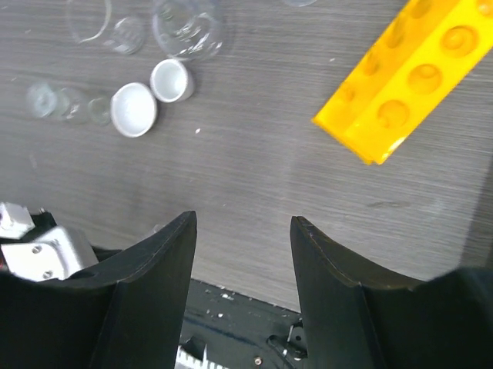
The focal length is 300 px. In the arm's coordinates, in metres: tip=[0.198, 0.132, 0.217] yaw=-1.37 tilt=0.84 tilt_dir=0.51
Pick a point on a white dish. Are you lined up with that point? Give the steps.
White dish: at (134, 109)
Where the gripper would land, going straight down: (302, 187)
Gap right in the picture ≈ -0.208 m
Gap up in the picture ≈ 0.092 m
Picture right, in the arm's axes = (cos(yaw), sin(yaw)) = (cos(-1.37), sin(-1.37)) = (0.199, -0.980)
Picture up, in the arm's axes = (-sin(yaw), cos(yaw)) = (0.980, 0.199)
Move = gap right × picture right + gap up × picture up = -0.208 × (0.199, -0.980) + 0.092 × (0.980, 0.199) = (0.049, 0.222) m
Goal = tip + move = (0.198, 0.132) + (0.049, 0.222) = (0.247, 0.354) m
Length of the move = √(0.049² + 0.222²) = 0.227 m
Lined up (within 0.02 m)? 0.227 ≥ 0.02, so no
